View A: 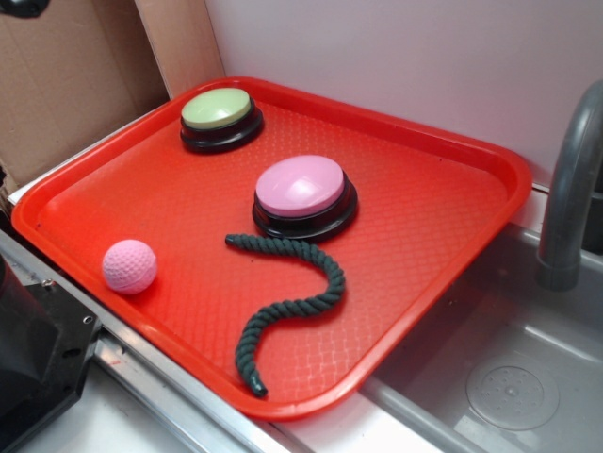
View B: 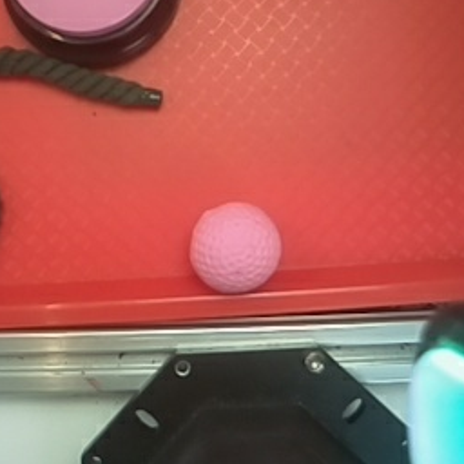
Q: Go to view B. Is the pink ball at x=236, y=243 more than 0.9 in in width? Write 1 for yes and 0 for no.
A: 1
